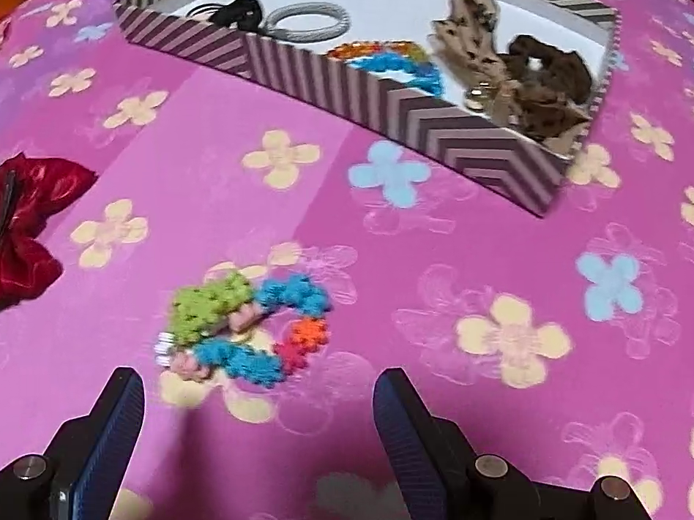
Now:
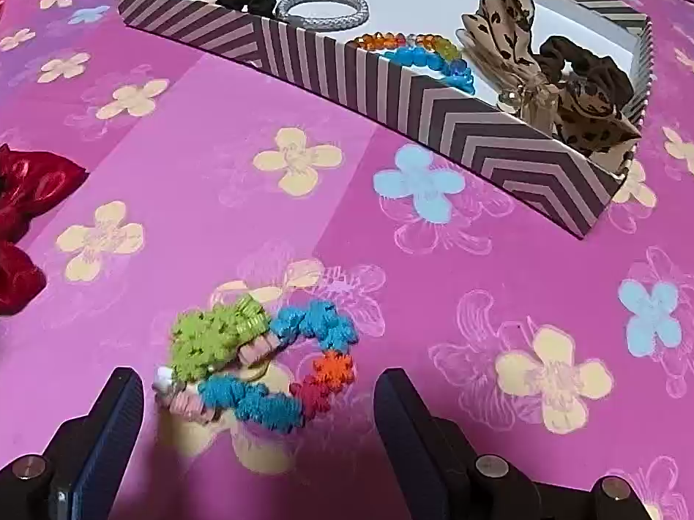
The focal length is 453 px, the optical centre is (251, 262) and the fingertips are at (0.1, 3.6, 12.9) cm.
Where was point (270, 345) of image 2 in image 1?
[254, 312]
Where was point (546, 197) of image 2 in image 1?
[504, 181]
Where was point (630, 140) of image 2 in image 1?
[579, 125]
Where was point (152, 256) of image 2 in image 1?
[154, 245]
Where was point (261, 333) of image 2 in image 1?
[246, 301]
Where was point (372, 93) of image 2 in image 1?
[346, 97]
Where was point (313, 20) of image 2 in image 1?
[297, 32]
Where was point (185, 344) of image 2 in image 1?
[182, 313]
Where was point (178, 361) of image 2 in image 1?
[176, 327]
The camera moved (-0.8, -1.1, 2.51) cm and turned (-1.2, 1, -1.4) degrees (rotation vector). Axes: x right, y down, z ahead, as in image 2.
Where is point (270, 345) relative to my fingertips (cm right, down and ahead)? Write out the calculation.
Match in image 1: (254, 312)
Lens distortion: small
Without the rotation = (254, 312) rotated by (1.2, -1, 1.4) degrees = (245, 302)
Parallax in y = 302 - 345 = -43 px
Pixels from centre = 302 - 262 = 40 px
Depth = (focal length × move down - pixels from centre × move ahead) / parallax = (453 × (-1.1) - 40 × 2.51) / (-43) = (-498.3 - 100.4) / (-43) = -598.7 / (-43) = 13.9 cm
Right of the camera = (x - centre x) × depth / focal length = (270 - 251) × 13.9 / 453 = 0.6 cm
Down from the camera = (y - centre y) × depth / focal length = (345 - 262) × 13.9 / 453 = 2.5 cm
Offset = (right, down, depth) - fingertips = (0.6, 2.5, 13.9) - (0.1, 3.6, 12.9) = (0.5, -1.1, 1.0) cm
Would closing now pinch that exact spot? maybe
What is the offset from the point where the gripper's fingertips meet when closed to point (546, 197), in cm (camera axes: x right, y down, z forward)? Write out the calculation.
Match in image 1: (504, 181)
Lens distortion: too large to triangulate
Depth by eye ≈ 15.0 cm
Right of the camera ≈ 11.6 cm
Down from the camera ≈ -2.6 cm
Offset = (right, down, depth) - fingertips = (11.6, -2.6, 15.0) - (0.1, 3.6, 12.9) = (11.5, -6.2, 2.1) cm
Would closing now pinch that exact spot? no
